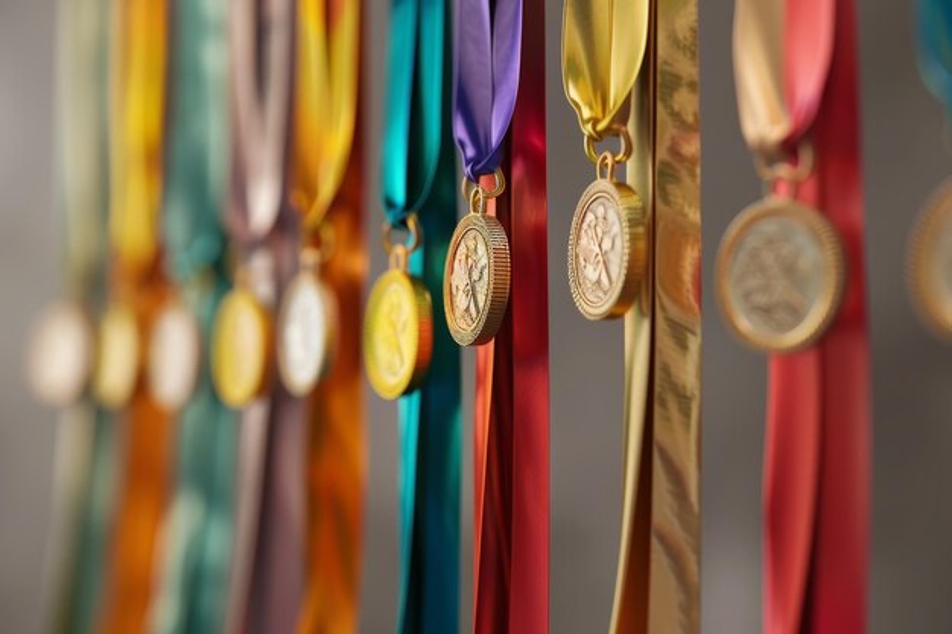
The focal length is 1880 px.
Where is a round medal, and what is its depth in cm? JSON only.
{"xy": [779, 275], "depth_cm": 62.1}
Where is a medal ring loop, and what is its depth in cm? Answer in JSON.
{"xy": [786, 166], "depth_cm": 62.8}
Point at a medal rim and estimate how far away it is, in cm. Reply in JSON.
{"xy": [825, 298], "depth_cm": 60.9}
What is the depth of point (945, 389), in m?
0.64
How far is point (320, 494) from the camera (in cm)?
86.4
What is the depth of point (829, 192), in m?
0.62
